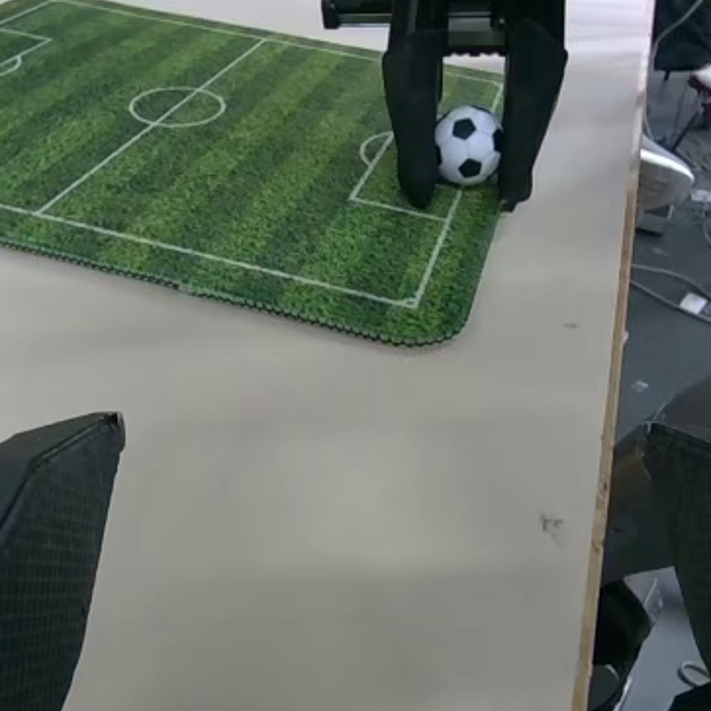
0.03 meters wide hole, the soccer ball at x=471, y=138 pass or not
yes

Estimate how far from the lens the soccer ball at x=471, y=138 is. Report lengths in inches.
9.3 inches

